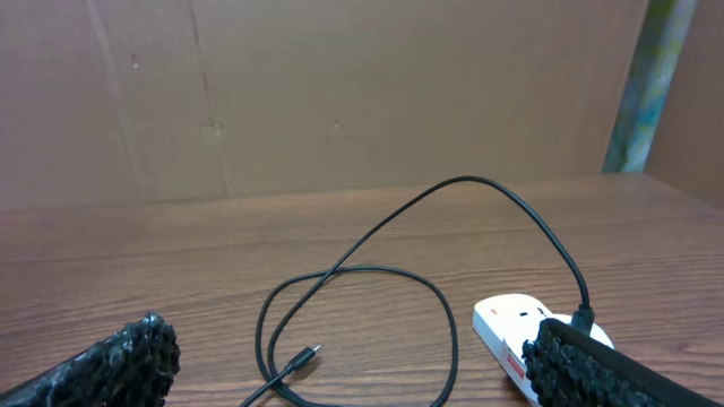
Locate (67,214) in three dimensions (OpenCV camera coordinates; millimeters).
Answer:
(-481, 21, 600)

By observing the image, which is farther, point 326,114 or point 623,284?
point 326,114

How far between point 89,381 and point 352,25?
56.0 cm

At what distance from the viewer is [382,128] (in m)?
0.606

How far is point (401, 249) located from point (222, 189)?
1.121 feet

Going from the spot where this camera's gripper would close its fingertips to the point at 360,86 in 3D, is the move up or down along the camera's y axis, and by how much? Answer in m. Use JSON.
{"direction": "up", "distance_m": 0.216}

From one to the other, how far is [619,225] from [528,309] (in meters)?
0.275

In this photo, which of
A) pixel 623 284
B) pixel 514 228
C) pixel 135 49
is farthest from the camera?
pixel 135 49

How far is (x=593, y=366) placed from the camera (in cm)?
7.2

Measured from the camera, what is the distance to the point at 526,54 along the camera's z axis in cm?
57.1

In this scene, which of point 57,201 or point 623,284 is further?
point 57,201

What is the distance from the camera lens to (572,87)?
0.597 metres

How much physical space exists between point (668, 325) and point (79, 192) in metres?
0.819

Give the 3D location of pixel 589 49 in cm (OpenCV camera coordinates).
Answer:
(36.5, -24.1, 57.3)

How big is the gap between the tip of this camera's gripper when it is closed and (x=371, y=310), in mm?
285

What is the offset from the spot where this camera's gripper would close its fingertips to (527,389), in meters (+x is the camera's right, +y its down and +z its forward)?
(0.124, 0.102, 0.171)

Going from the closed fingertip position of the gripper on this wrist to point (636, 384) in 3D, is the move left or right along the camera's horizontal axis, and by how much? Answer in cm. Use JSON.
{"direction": "right", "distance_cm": 4.8}

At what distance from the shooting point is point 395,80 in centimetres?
57.6

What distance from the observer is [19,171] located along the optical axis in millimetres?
595

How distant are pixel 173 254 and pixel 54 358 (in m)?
0.168

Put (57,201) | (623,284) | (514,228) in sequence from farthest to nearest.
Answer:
(57,201) > (514,228) > (623,284)

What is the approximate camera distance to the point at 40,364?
32.2cm

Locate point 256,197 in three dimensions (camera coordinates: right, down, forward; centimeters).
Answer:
(-17.5, -0.8, 62.8)

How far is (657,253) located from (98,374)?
1.798 feet

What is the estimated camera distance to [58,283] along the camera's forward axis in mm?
431

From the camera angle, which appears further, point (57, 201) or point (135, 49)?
point (57, 201)

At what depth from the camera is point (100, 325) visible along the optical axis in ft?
1.197
